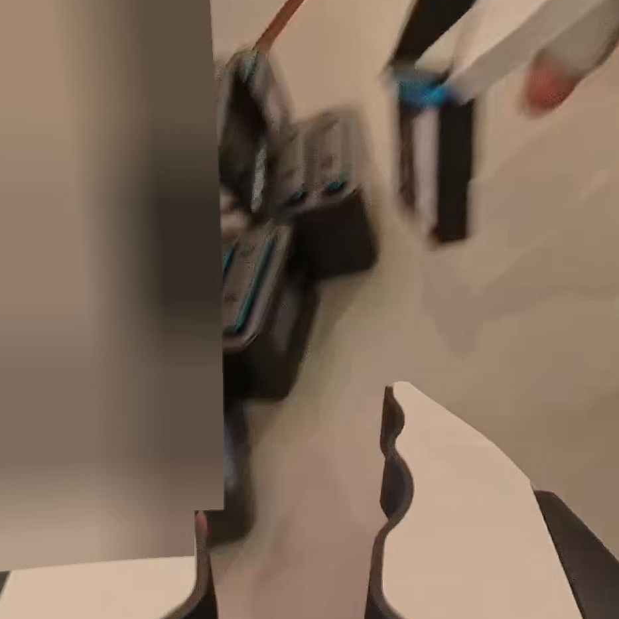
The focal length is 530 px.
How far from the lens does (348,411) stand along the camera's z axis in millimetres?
252

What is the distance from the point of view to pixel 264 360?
0.807 ft

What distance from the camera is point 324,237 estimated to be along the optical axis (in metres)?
0.29

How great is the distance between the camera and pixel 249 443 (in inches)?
10.15

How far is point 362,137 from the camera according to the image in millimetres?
303

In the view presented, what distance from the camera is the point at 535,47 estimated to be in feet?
0.41

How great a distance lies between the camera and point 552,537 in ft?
0.26
